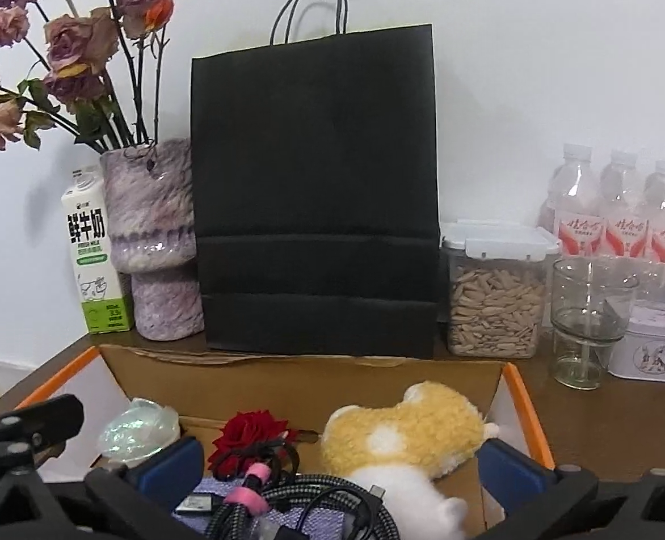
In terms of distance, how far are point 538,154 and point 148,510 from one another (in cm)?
50.3

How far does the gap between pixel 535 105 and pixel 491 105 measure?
0.176ft

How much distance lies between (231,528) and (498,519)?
144 mm

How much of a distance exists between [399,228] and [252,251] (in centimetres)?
15.2

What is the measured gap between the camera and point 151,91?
48.5 cm

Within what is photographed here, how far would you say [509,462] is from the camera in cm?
10.1

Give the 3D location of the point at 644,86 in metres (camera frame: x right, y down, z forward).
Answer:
(0.373, -0.247, 0.377)

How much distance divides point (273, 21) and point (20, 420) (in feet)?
1.674

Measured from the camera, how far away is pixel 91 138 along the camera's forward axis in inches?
17.00

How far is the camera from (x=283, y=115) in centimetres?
39.3

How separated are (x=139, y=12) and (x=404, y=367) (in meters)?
0.398

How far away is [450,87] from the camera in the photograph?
17.60 inches

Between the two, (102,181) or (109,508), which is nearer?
(109,508)

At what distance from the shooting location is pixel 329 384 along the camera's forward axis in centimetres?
28.8

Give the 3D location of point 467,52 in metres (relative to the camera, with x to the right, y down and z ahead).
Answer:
(0.152, -0.260, 0.429)

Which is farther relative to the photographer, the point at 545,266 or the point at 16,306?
the point at 16,306

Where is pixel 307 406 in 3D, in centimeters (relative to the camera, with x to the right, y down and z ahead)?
(-1.9, 10.0, 29.8)

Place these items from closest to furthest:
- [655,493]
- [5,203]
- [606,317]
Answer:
[655,493] < [606,317] < [5,203]

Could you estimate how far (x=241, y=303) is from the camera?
0.449 meters

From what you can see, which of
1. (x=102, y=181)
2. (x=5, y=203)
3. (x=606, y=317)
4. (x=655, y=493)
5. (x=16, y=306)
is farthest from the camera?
(x=16, y=306)

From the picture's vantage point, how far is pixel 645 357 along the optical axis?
33.7 centimetres

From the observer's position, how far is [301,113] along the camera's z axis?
388 mm

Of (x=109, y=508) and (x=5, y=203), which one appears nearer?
(x=109, y=508)
